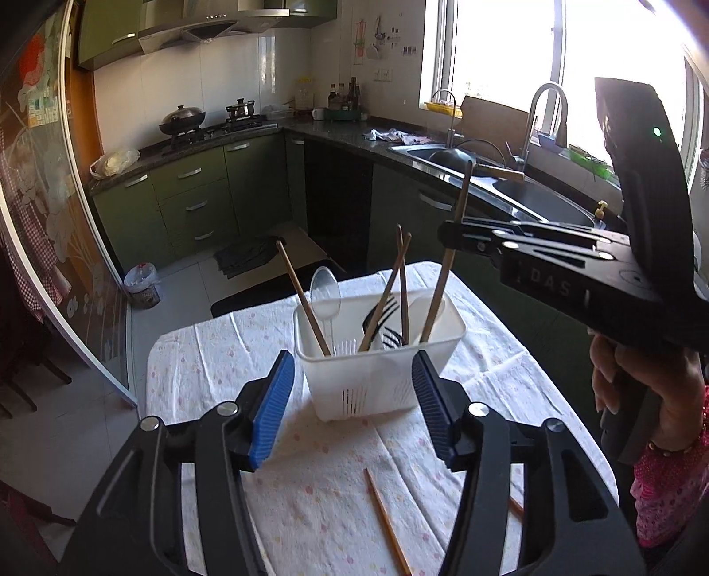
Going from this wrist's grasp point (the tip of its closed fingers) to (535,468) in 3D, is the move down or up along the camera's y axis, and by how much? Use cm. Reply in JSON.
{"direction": "down", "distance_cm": 2.2}

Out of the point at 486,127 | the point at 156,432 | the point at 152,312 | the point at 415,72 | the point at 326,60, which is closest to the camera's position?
the point at 156,432

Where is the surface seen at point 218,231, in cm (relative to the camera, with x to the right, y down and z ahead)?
(-89.1, -39.2, 163.5)

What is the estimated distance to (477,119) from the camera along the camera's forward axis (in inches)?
38.63

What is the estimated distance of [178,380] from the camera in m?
0.329

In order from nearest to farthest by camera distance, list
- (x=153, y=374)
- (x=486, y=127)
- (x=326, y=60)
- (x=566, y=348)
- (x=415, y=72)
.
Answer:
(x=153, y=374) → (x=566, y=348) → (x=486, y=127) → (x=415, y=72) → (x=326, y=60)

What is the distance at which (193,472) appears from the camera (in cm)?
23.5

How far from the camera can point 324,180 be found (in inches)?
51.52

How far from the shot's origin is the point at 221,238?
168.4 centimetres

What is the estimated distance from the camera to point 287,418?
0.307 m

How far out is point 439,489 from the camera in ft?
0.789

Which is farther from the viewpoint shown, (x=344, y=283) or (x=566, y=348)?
(x=566, y=348)

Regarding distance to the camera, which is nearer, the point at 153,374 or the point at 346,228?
the point at 153,374

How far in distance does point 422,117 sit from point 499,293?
112.5 cm

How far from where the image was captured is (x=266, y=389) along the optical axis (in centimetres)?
9.6

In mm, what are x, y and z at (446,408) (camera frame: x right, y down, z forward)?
(32, 40, 83)

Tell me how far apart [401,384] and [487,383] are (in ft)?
0.568

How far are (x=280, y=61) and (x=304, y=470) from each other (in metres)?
2.436

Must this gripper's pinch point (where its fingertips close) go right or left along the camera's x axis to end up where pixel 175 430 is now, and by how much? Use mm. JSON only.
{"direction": "left", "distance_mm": 61}

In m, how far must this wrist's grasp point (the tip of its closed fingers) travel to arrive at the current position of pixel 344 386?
0.116

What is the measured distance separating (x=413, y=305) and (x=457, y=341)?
0.056 meters

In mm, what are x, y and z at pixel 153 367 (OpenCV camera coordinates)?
(-316, 123, 338)

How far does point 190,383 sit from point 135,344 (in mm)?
1285

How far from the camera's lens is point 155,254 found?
1.423 metres

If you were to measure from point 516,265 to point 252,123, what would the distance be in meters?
1.929

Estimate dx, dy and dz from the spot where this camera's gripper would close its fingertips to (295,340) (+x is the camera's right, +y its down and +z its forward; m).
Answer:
(-0.044, 0.005, 0.079)

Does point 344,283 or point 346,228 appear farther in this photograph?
point 346,228
